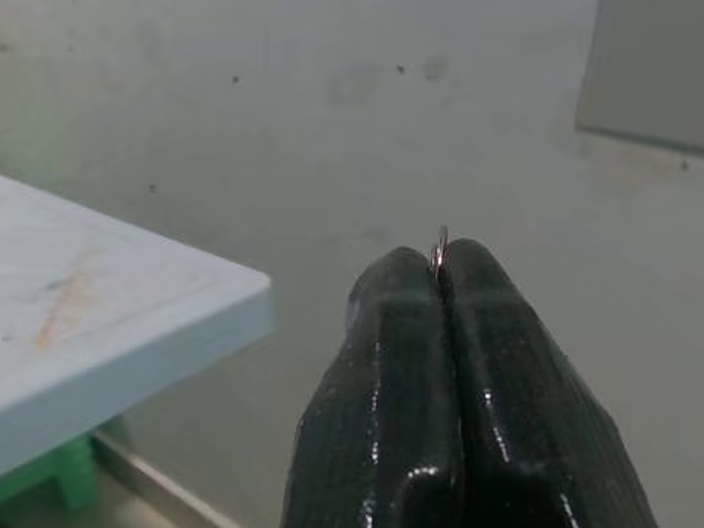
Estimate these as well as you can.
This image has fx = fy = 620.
depth check: the point at <424, 407> vs the point at <106, 361>, which is farther
Answer: The point at <106, 361>.
which is nearer, the point at <87, 380> or the point at <137, 73>
Answer: The point at <87, 380>.
How far into the scene is the point at <55, 434>, counting from the camera?
Answer: Approximately 36.8 centimeters.
Compute the depth of the point at <518, 117> in camera coordinates.
Answer: Approximately 52.0 centimeters.
Between the point at <440, 257> and the point at <518, 117>, how far is it?
Answer: Approximately 45.8 centimeters.
Depth estimate for the point at <440, 257>, please.
Answer: Approximately 9.9 centimeters.
Length of the straight line joining the point at <424, 407> and the point at <55, 434>?
Answer: Approximately 36.4 centimeters.
